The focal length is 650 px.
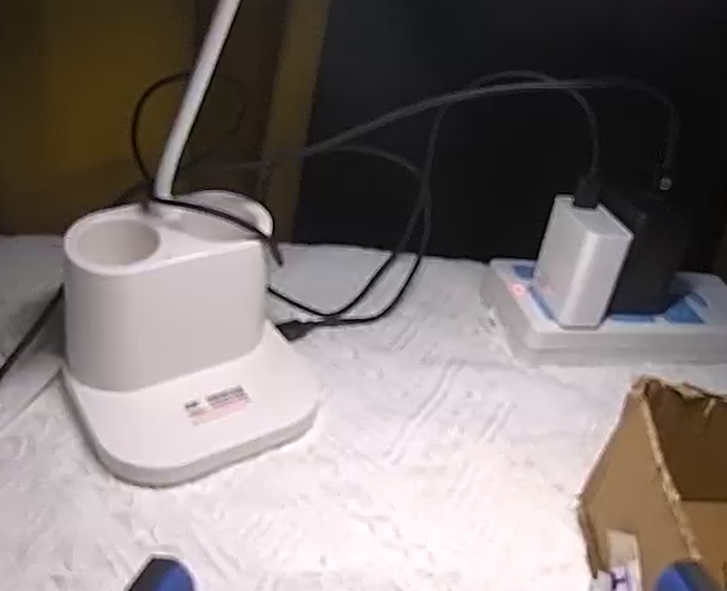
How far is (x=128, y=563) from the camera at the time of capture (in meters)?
0.200

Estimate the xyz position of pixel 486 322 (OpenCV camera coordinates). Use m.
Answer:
(0.070, 0.015, 0.364)

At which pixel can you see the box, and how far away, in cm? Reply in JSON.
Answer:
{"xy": [675, 435], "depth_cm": 23.9}

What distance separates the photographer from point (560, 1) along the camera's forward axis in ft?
2.384

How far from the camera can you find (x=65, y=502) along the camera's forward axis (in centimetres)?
21.5

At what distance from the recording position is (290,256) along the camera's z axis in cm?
37.5

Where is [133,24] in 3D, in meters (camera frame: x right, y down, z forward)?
(-0.139, -0.167, 0.347)

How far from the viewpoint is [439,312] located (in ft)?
1.195

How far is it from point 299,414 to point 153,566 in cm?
16.7

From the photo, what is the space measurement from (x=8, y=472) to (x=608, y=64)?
839 mm

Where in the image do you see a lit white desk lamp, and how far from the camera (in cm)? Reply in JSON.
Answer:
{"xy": [180, 360], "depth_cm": 26.7}

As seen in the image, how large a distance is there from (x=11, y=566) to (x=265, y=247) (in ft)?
0.536

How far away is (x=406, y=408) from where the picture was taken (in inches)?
11.57

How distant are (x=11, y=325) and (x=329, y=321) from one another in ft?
0.547

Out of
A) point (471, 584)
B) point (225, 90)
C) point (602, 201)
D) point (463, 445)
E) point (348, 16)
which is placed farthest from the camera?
point (348, 16)

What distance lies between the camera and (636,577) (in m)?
0.185

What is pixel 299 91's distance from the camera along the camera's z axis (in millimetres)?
459

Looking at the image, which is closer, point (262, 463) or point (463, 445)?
point (262, 463)

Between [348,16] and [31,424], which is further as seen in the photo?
[348,16]
